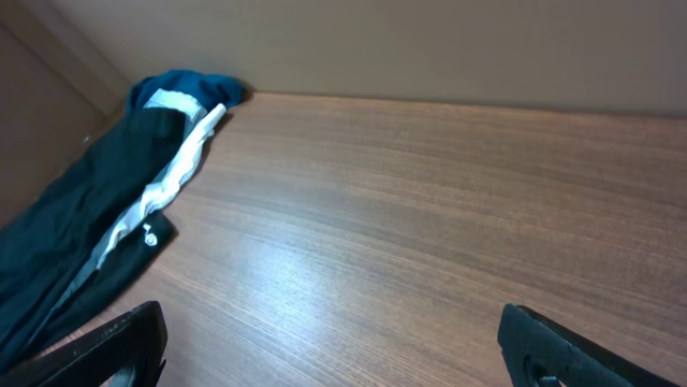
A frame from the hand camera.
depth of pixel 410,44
It's about 44.2 centimetres away.
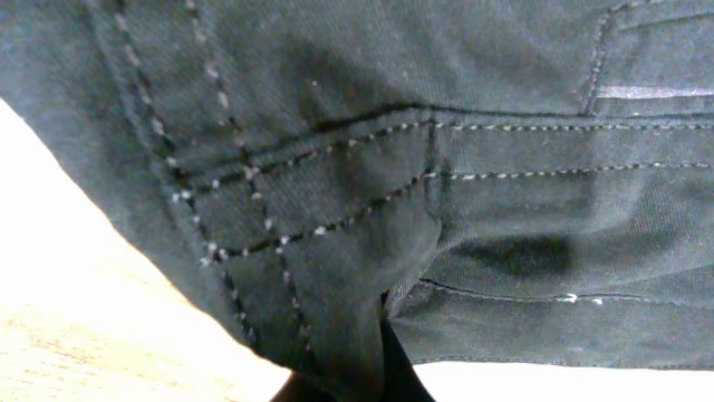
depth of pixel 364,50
It's about 6.4 centimetres away.
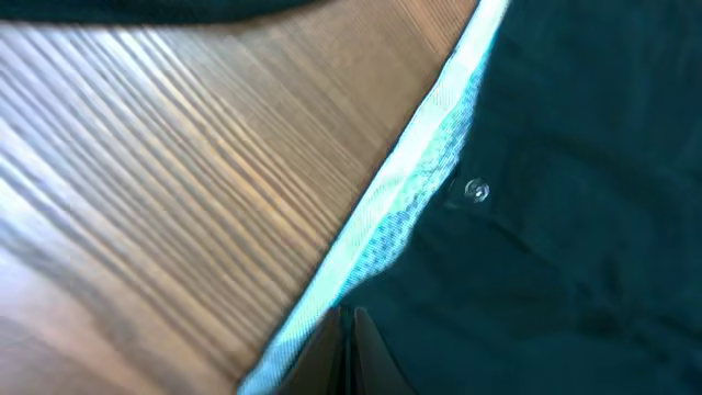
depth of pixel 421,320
It's about 24.0 centimetres away.
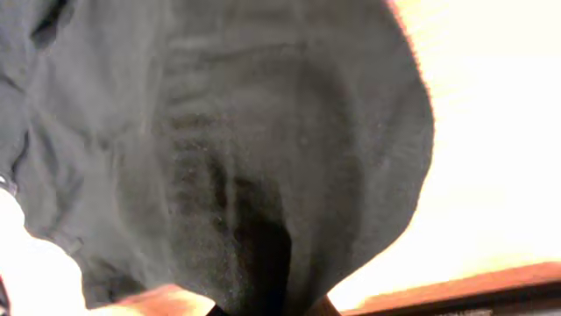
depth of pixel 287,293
It's about 6.3 centimetres away.
